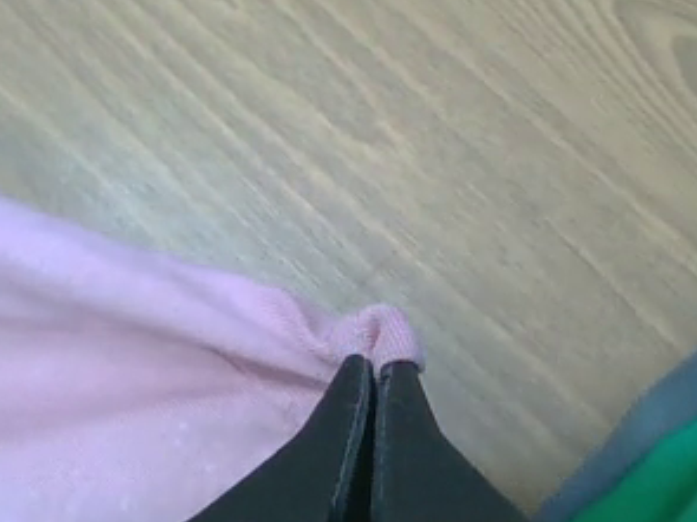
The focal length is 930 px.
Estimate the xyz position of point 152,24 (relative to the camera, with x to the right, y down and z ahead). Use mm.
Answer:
(-57, -70, 278)

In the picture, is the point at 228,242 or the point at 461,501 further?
the point at 228,242

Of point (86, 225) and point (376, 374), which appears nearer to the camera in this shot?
point (376, 374)

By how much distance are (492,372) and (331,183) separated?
0.220 feet

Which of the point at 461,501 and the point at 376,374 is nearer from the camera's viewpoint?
the point at 461,501

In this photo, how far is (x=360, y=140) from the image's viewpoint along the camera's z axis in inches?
9.94

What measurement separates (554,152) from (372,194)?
0.162 feet

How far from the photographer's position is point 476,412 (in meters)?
0.22

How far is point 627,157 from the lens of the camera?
0.24 meters

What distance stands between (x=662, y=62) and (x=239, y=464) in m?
0.15

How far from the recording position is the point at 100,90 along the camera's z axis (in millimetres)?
272

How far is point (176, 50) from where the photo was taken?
0.27 metres

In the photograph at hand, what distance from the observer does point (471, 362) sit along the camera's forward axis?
22.6 centimetres

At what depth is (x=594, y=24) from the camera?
25.4cm

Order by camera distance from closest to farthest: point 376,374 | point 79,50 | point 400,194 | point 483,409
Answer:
point 376,374 → point 483,409 → point 400,194 → point 79,50

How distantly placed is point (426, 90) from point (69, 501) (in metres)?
0.14

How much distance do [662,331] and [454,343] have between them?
51 mm

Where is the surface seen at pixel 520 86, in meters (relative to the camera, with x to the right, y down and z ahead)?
(0.047, -0.048, 0.251)

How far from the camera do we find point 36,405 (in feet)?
0.77

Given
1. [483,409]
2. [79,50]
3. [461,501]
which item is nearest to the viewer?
[461,501]

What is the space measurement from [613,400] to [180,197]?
0.411ft

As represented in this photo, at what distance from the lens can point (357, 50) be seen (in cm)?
26.3

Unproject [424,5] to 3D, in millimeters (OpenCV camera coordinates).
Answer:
(22, -73, 265)
